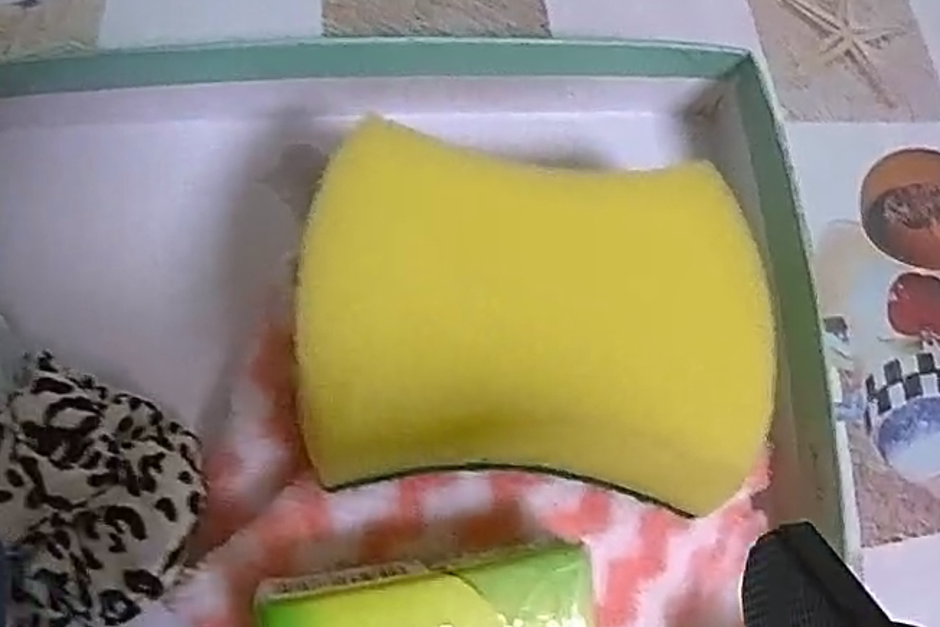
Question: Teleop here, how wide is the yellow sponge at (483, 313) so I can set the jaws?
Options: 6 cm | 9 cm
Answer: 6 cm

